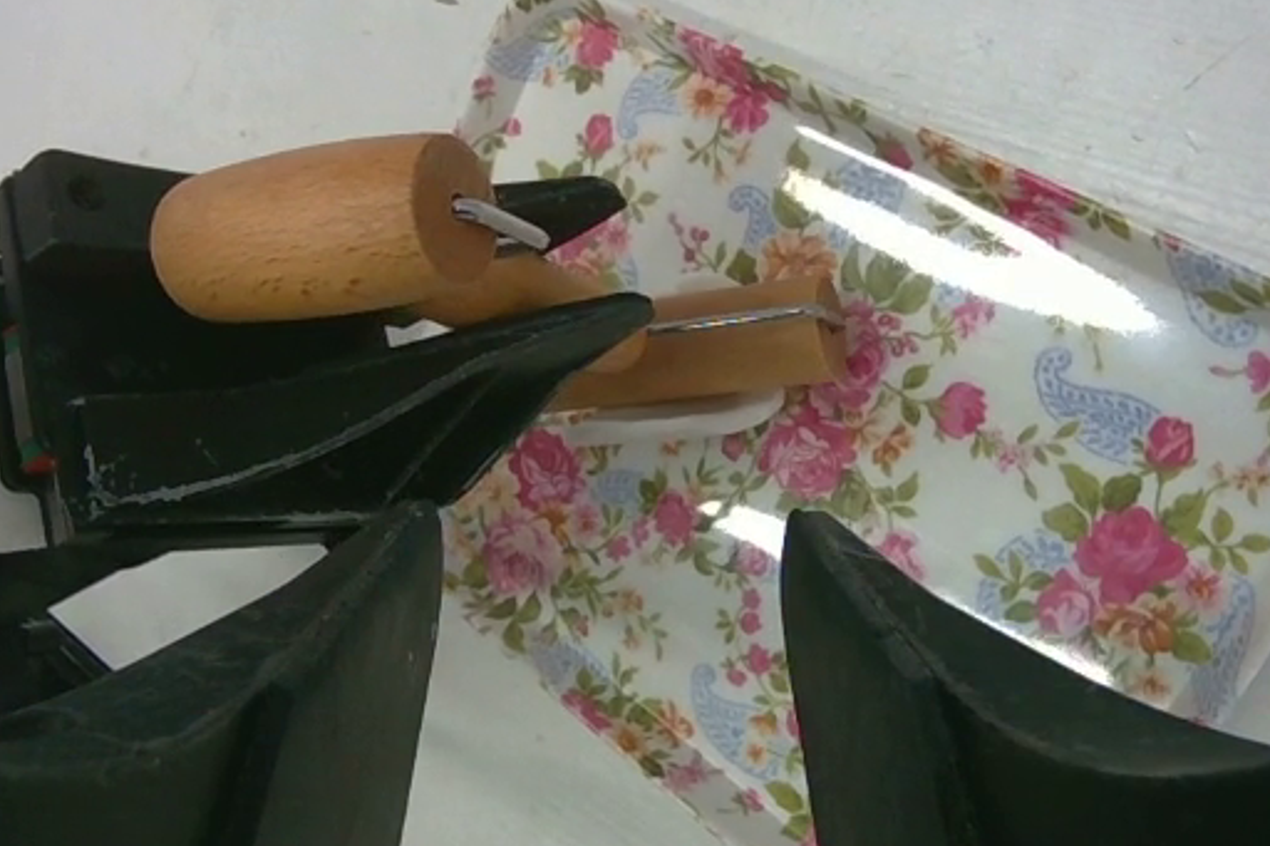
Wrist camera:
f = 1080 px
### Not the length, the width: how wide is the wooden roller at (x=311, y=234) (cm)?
3.0

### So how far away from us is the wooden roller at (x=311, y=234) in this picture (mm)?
193

